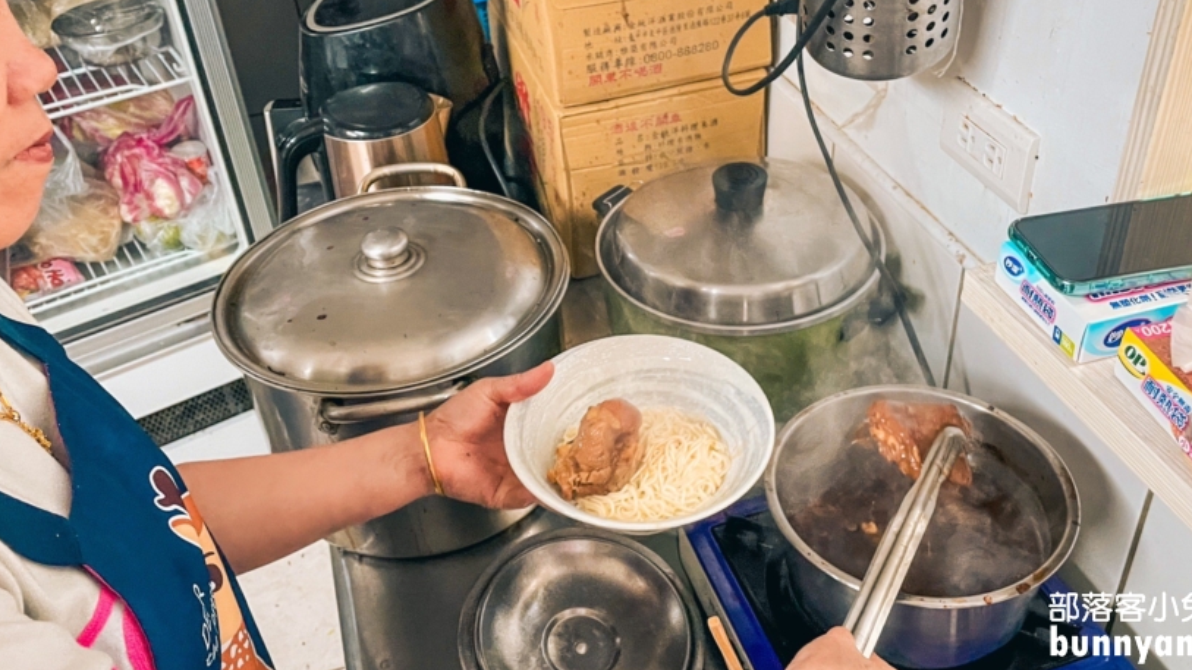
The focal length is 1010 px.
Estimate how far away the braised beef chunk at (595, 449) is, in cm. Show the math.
Edge pixels: (635, 406), (564, 499)
Physical size ≈ 11.0 cm
Size in pixels = √((635 − 564)² + (499 − 406)²) = 117 px
Depth = focal length × physical size ÷ size in pixels = 1010 × 11.0 ÷ 117 = 95.0 cm
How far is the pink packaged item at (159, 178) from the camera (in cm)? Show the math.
Edge pixels: (106, 180), (201, 180)
Physical size ≈ 21.4 cm
Size in pixels = 201 − 106 = 95 px
Depth = focal length × physical size ÷ size in pixels = 1010 × 21.4 ÷ 95 = 227.5 cm
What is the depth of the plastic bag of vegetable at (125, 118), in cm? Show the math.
Edge pixels: (69, 132), (195, 112)
Physical size ≈ 28.3 cm
Size in pixels = √((195 − 69)² + (132 − 112)²) = 128 px
Depth = focal length × physical size ÷ size in pixels = 1010 × 28.3 ÷ 128 = 223.3 cm
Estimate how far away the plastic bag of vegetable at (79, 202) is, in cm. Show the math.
Edge pixels: (55, 127), (54, 258)
Physical size ≈ 28.9 cm
Size in pixels = √((55 − 54)² + (258 − 127)²) = 131 px
Depth = focal length × physical size ÷ size in pixels = 1010 × 28.9 ÷ 131 = 222.8 cm
